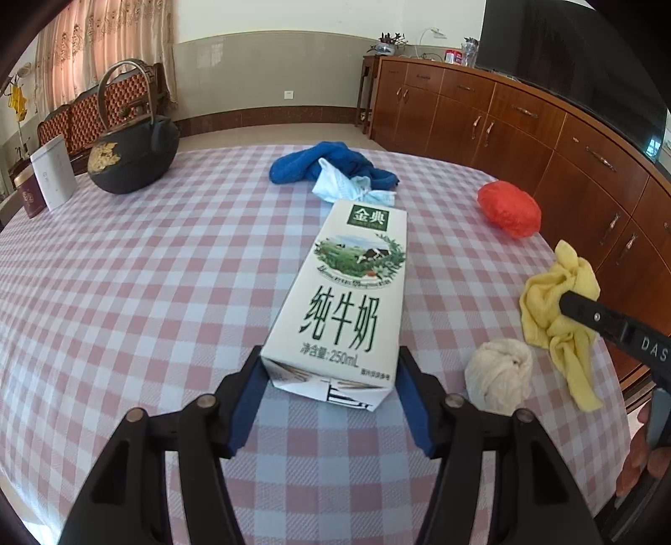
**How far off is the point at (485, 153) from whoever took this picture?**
From the viewpoint of this photo, the point at (485, 153) is 0.876 m away.

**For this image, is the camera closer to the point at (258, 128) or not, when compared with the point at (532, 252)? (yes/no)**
No.

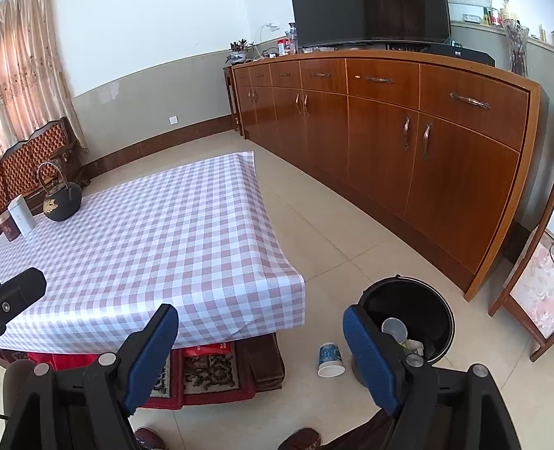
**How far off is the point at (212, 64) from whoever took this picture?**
From the viewpoint of this photo, the point at (212, 64) is 2.328 m away.

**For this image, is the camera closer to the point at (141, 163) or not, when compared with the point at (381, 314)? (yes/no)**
No.

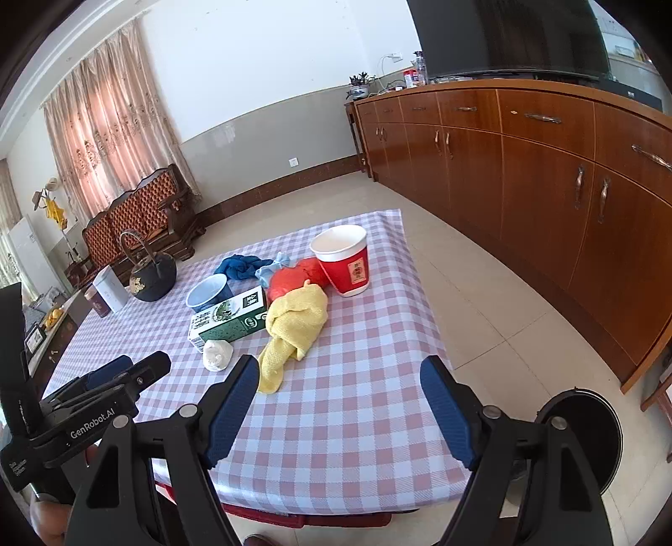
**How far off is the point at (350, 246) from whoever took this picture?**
From the viewpoint of this photo, the point at (350, 246) is 0.303 m away.

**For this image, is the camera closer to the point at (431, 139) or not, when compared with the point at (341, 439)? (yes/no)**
No.

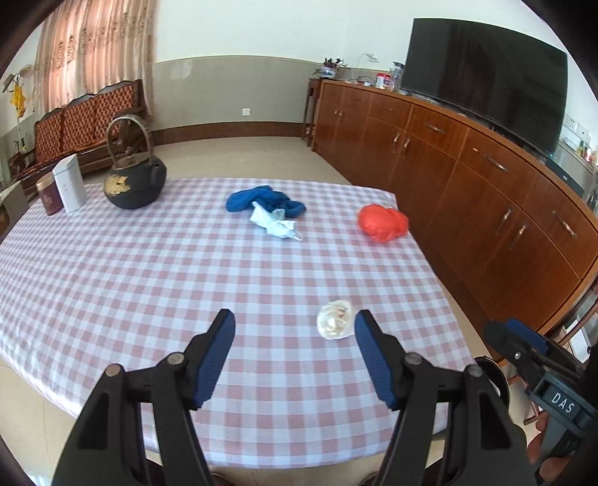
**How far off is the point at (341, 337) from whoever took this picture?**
From the viewpoint of this photo, the point at (341, 337) is 0.241 m away.

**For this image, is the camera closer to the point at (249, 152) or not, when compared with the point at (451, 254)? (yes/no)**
No.

